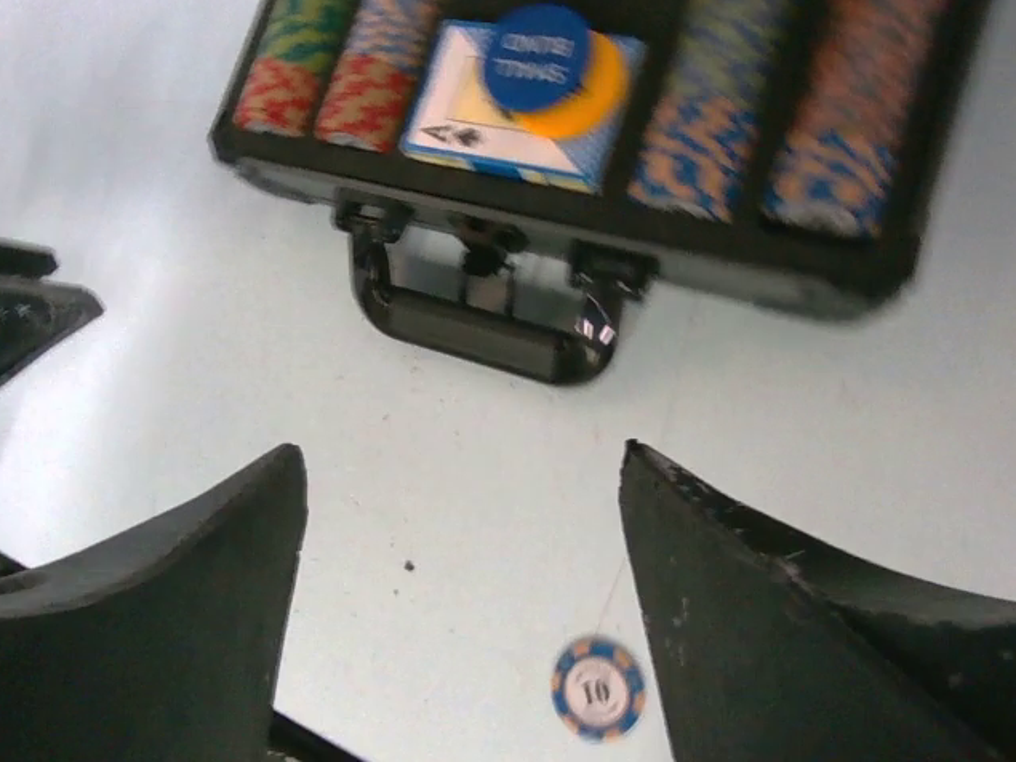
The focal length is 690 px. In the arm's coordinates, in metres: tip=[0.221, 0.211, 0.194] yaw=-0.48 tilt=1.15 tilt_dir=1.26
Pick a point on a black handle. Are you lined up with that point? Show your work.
Black handle: pixel (560, 357)
Where the gripper would land if it went straight down: (603, 505)
Gap right in the image ≈ -0.012 m
Gap up in the image ≈ 0.064 m
Image right, in the arm's axes = (cos(yaw), sin(yaw)) = (cos(-0.48), sin(-0.48)) = (0.887, -0.462)
Image up, in the arm's axes = (-sin(yaw), cos(yaw)) = (0.462, 0.887)
Move = gap right × image right + gap up × image up = -0.012 × (0.887, -0.462) + 0.064 × (0.462, 0.887) = (0.019, 0.062) m
Goal = tip + move = (0.221, 0.211) + (0.019, 0.062) = (0.240, 0.273) m
Length of the move = √(0.019² + 0.062²) = 0.065 m
Lined up (within 0.02 m)? 0.065 ≥ 0.02, so no
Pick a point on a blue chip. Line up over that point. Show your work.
Blue chip: pixel (536, 56)
Where the gripper would land if it went straight down: (603, 505)
Gap right in the image ≈ -0.007 m
Gap up in the image ≈ 0.179 m
Image right, in the arm's axes = (cos(yaw), sin(yaw)) = (cos(-0.48), sin(-0.48)) = (0.887, -0.462)
Image up, in the arm's axes = (-sin(yaw), cos(yaw)) = (0.462, 0.887)
Move = gap right × image right + gap up × image up = -0.007 × (0.887, -0.462) + 0.179 × (0.462, 0.887) = (0.076, 0.162) m
Goal = tip + move = (0.221, 0.211) + (0.076, 0.162) = (0.297, 0.373) m
Length of the move = √(0.076² + 0.162²) = 0.179 m
Already lined up (within 0.02 m)? 0.179 ≥ 0.02, so no
